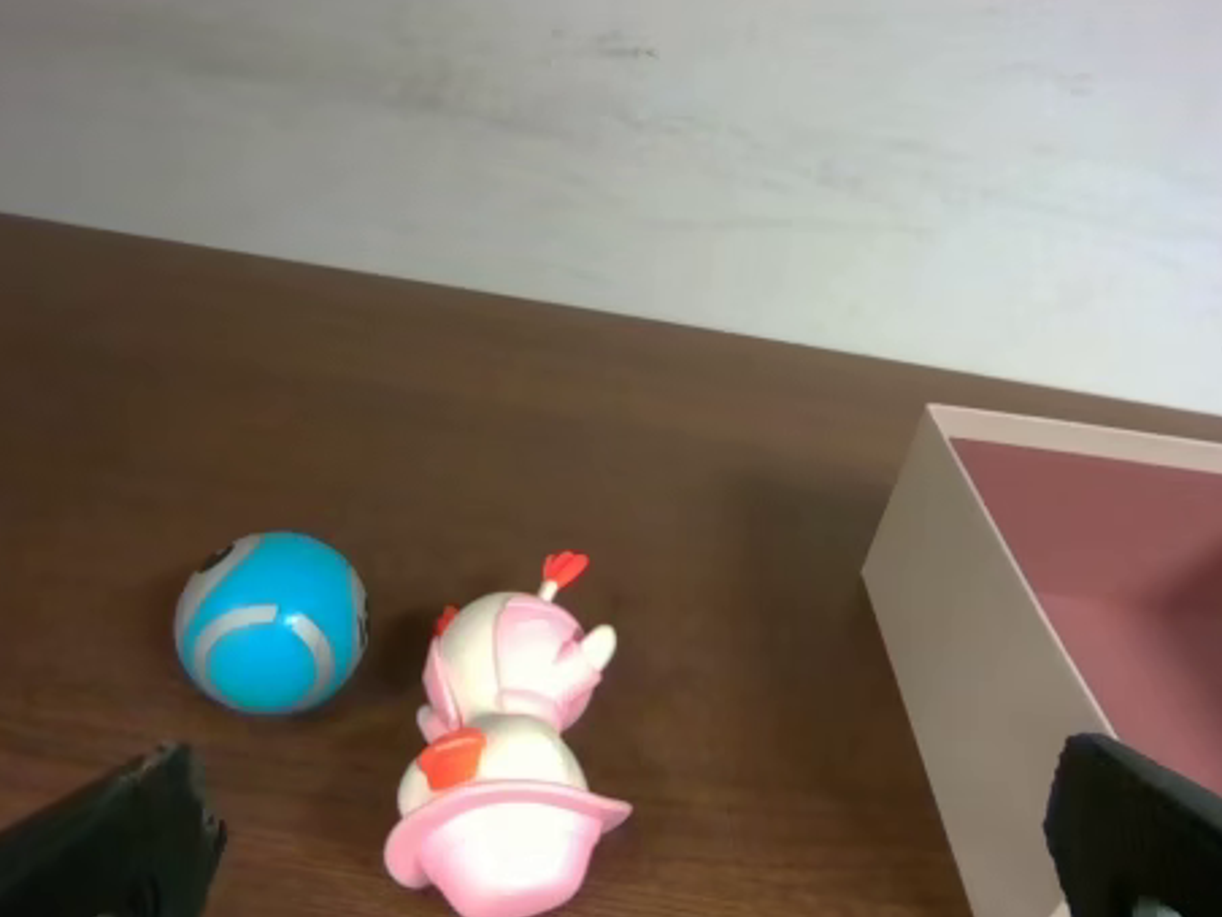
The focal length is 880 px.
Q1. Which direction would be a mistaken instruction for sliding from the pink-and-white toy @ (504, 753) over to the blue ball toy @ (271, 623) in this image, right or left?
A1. right

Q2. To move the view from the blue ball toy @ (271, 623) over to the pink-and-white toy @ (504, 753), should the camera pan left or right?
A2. right

